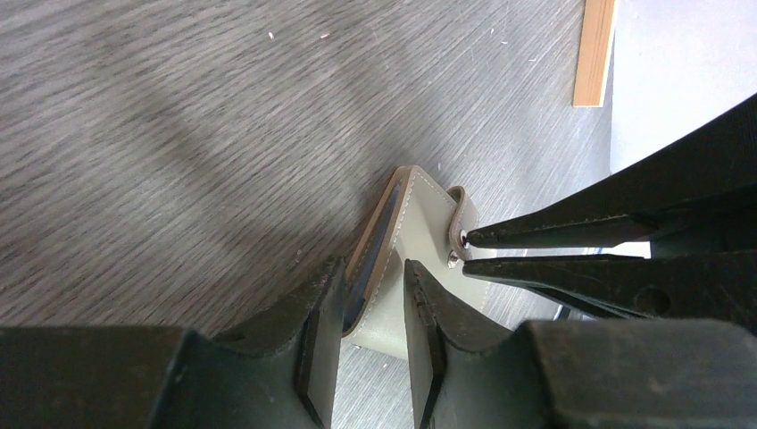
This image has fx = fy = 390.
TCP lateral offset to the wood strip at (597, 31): Right by 19.2 centimetres
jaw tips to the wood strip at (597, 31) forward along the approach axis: 25.1 centimetres
